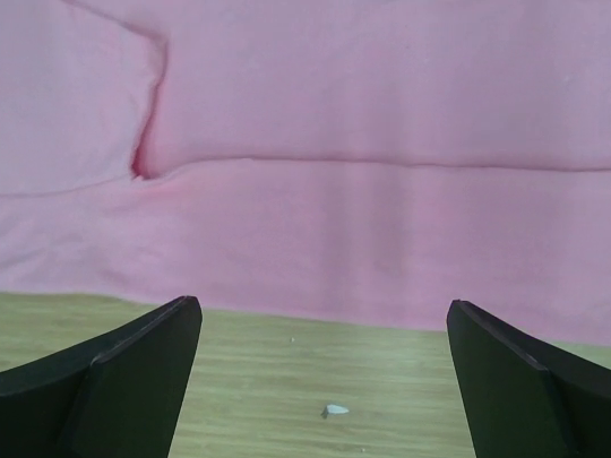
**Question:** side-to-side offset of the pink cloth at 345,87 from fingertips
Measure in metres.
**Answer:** My estimate is 0.013 m right.

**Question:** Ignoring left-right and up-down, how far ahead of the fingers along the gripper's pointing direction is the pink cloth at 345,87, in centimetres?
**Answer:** It's 20.0 cm.

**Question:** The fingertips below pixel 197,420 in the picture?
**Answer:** No.

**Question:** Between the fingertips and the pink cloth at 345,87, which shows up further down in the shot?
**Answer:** The fingertips are further down in the shot.

